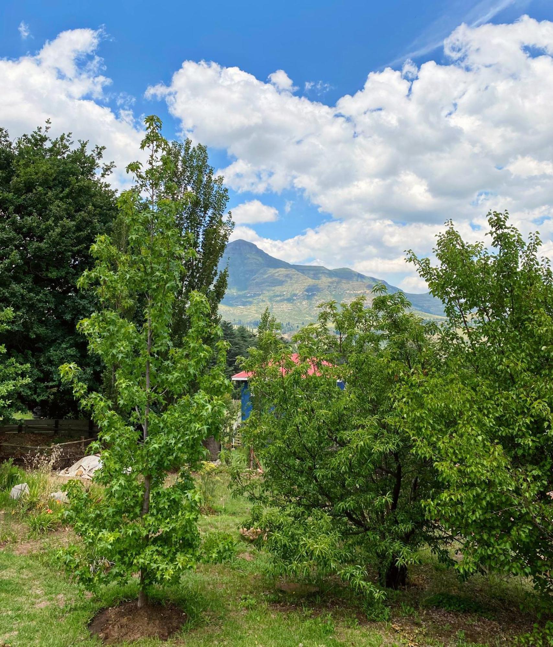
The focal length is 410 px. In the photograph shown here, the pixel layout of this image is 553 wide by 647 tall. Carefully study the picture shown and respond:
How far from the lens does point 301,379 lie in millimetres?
7125

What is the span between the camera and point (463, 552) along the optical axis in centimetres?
552

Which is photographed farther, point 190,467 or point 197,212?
point 197,212

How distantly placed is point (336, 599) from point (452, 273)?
243 inches

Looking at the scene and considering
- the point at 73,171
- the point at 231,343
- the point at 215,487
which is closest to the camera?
the point at 215,487

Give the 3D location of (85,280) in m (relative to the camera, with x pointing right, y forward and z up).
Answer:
(-2.85, 6.09, 0.64)

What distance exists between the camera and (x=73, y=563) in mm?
5586

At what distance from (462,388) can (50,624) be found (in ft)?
22.0

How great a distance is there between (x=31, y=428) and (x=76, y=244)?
9.17 m

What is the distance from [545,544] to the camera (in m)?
5.29

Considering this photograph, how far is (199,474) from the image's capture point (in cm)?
1591

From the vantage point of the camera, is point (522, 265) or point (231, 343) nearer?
point (522, 265)

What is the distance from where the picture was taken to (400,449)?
6.82 meters

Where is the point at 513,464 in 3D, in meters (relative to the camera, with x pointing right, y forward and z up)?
(3.37, 5.77, -2.00)

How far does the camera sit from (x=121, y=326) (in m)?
6.12

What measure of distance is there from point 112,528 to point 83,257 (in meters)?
15.3

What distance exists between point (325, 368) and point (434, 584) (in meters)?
5.21

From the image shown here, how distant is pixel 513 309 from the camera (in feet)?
21.0

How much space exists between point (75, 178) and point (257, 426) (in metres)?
16.6

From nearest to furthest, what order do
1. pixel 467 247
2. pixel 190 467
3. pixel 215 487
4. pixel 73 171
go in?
1. pixel 190 467
2. pixel 467 247
3. pixel 215 487
4. pixel 73 171

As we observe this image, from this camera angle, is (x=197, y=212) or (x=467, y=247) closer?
(x=467, y=247)

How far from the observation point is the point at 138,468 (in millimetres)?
5734

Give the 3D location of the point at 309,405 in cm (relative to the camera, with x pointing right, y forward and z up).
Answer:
(56, 689, -138)
